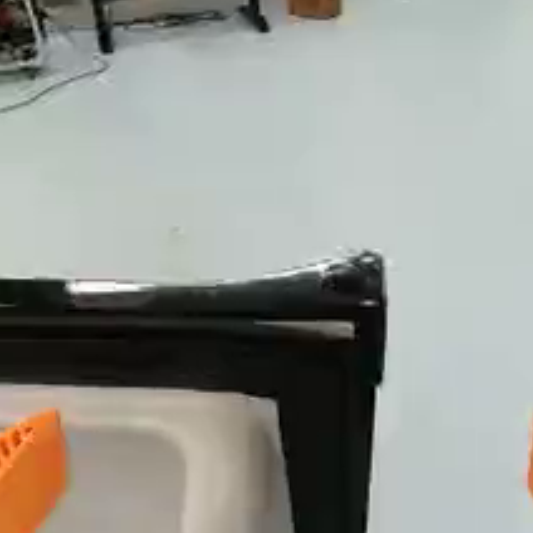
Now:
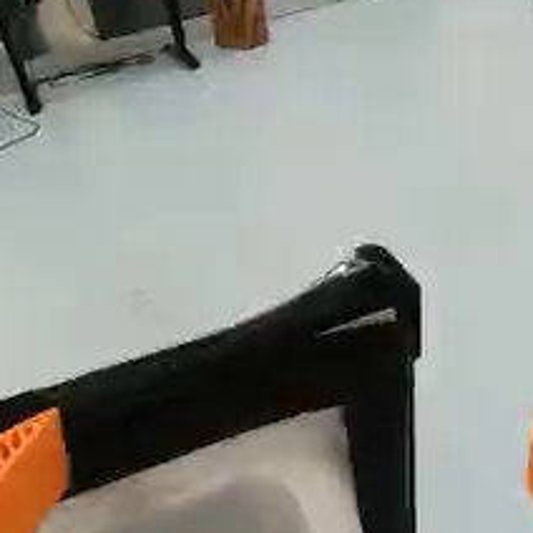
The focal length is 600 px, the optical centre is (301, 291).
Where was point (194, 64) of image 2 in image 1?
[265, 27]
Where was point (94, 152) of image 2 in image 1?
[155, 96]
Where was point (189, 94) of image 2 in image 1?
[256, 55]
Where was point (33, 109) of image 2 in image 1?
[106, 48]
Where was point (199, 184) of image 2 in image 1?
[249, 140]
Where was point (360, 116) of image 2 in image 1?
[415, 98]
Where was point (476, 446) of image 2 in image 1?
[458, 409]
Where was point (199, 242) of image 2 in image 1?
[239, 192]
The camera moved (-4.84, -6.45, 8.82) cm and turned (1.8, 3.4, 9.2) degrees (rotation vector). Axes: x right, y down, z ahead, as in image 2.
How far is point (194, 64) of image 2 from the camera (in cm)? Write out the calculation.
Same point in image 1: (265, 27)
Lens distortion: small
With the camera's turn undone = (265, 27) rotated by (-1.8, -3.4, -9.2) degrees = (190, 59)
Shift in y = 59 - 64 = -5 px, too small to triangulate
Estimated depth: about 330.0 cm
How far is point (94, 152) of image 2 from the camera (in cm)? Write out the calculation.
Same point in image 1: (155, 96)
Lens distortion: small
With the camera's turn undone = (155, 96) rotated by (-1.8, -3.4, -9.2) degrees = (90, 142)
Shift in y = 142 - 152 = -10 px
Pixels from centre = 142 - 291 = -149 px
Depth = (focal length * move down - pixels from centre * move ahead) / shift = (600 * (-6.45) - (-149) * 8.82) / (-10) = (-3870 - (-1314.18)) / (-10) = -2555.82 / (-10) = 255.6 cm
